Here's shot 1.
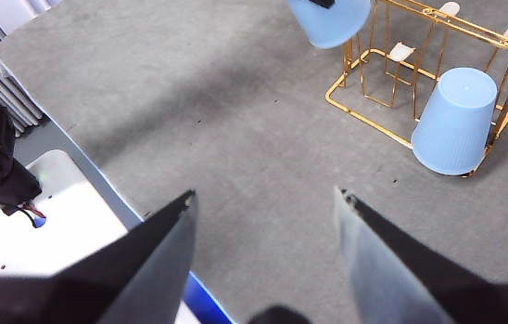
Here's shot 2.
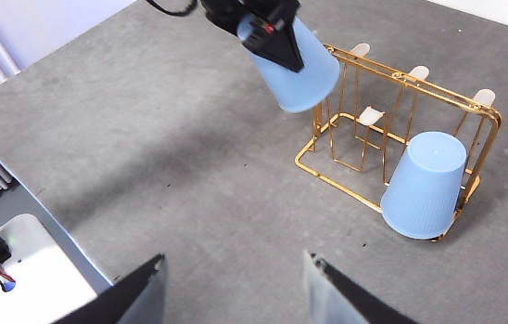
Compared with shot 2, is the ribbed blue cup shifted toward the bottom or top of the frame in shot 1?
Top.
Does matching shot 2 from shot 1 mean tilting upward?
Yes.
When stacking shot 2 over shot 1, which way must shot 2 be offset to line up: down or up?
Up.
